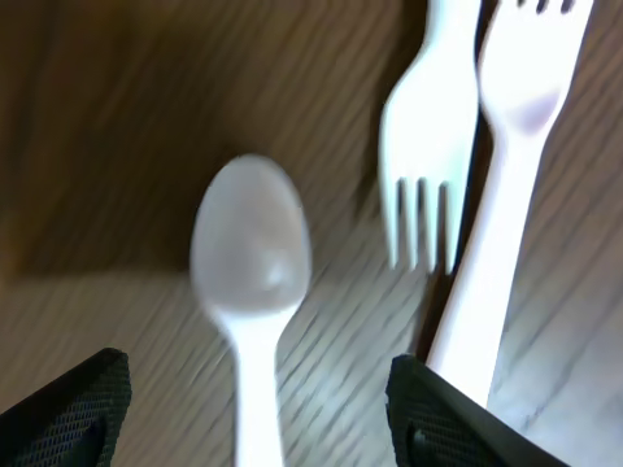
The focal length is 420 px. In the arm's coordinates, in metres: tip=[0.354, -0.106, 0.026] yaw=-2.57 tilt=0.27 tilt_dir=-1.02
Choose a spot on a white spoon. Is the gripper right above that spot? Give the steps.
White spoon: pixel (251, 253)
Going straight down, the gripper lands at: (255, 328)
Gap right in the picture ~ -0.002 m
Gap up in the picture ~ 0.023 m
Picture right, in the arm's axes = (cos(yaw), sin(yaw)) = (cos(-2.57), sin(-2.57)) = (-0.841, -0.541)
Picture up, in the arm's axes = (-sin(yaw), cos(yaw)) = (0.541, -0.841)
Move = gap right * picture right + gap up * picture up = -0.002 * (-0.841, -0.541) + 0.023 * (0.541, -0.841) = (0.014, -0.018) m
New position = tip + move = (0.354, -0.106) + (0.014, -0.018) = (0.368, -0.124) m
Distance to move = sqrt(0.014**2 + (-0.018)**2) = 0.023 m
Lined up (within 0.02 m)? 0.023 >= 0.02, so no
